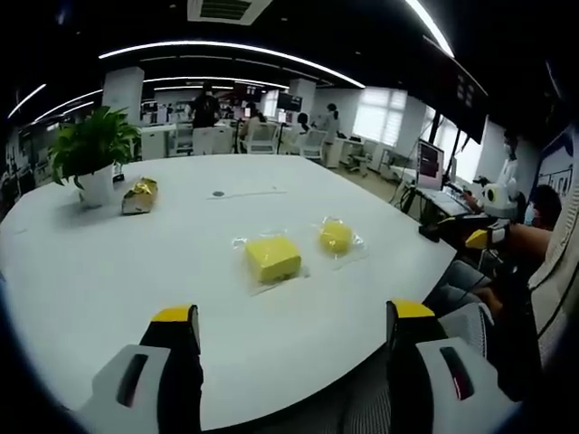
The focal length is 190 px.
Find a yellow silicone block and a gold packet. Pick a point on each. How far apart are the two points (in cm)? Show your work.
Yellow silicone block: pixel (274, 257), depth ≈ 33.5 cm
Gold packet: pixel (139, 198), depth ≈ 40.6 cm
Difference in the image plane ≈ 41.2 cm
Depth difference = 40.6 - 33.5 = 7.1 cm
Straight-line distance = sqrt(difference in the image plane^2 + depth difference^2) = sqrt(41.2^2 + 7.1^2) = 41.8 cm
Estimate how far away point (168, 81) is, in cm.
364.4
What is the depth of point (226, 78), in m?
4.613
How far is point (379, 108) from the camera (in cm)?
441.4
